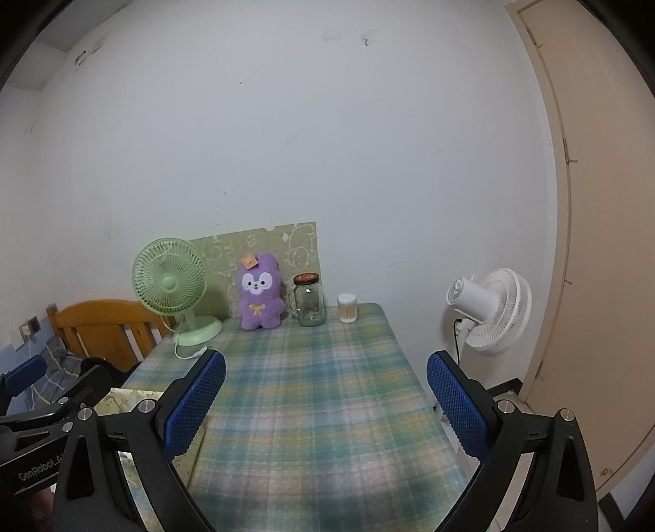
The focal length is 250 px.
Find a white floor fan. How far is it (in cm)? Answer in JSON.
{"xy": [494, 307], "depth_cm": 63.1}
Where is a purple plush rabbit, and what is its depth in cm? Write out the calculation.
Location: (260, 305)
Endpoints: (240, 293), (280, 289)
Size in pixels = √((280 − 240)² + (293 − 289)²) = 40 px
True size ≈ 11.9 cm
Depth = focal length × true size ÷ size in pixels = 250 × 11.9 ÷ 40 = 74.4 cm
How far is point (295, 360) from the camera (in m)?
0.56
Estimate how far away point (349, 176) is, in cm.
69.8
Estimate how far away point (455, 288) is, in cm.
69.4
